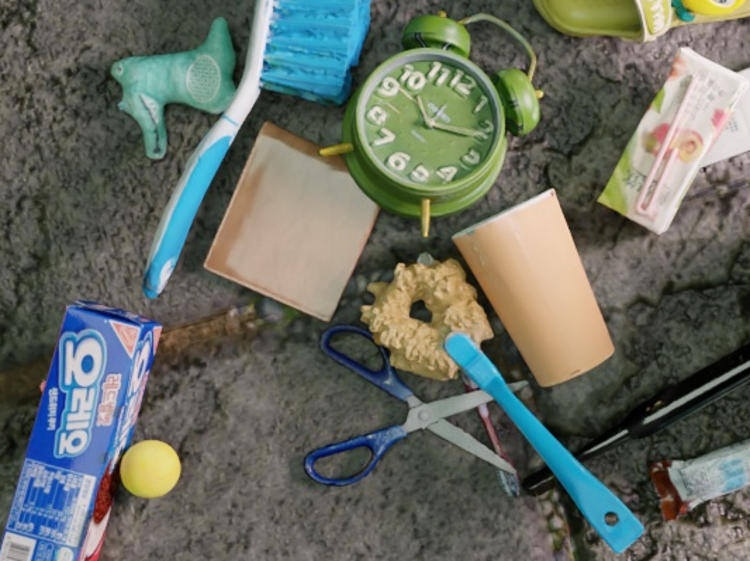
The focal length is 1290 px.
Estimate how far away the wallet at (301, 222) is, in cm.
91.7
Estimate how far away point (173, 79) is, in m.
0.897
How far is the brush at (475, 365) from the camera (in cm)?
86.9
